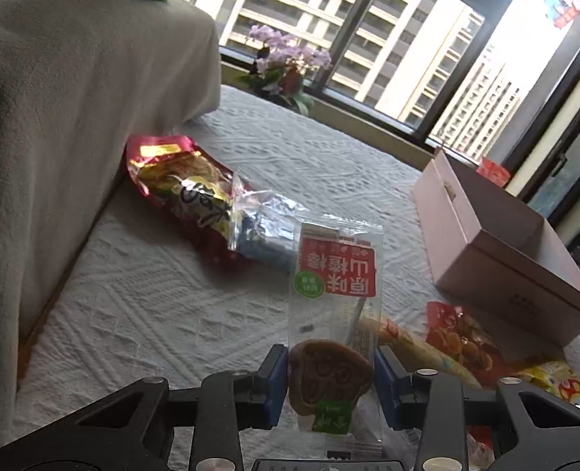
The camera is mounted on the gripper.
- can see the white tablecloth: yep
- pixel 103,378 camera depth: 5.7 in
